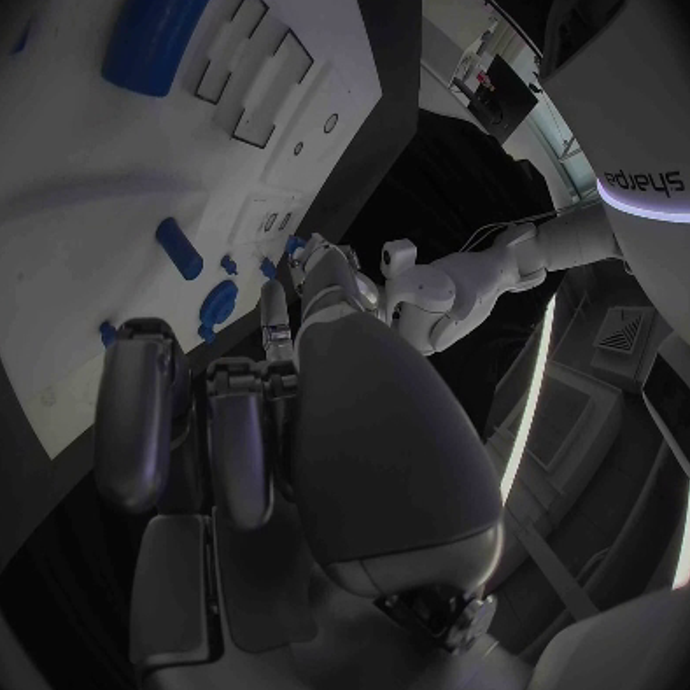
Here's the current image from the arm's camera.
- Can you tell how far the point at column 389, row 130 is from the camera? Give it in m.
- about 0.451 metres
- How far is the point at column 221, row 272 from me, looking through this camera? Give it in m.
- about 0.277 metres
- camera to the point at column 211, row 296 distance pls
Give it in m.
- about 0.280 metres
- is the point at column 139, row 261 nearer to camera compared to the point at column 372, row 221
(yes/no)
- yes
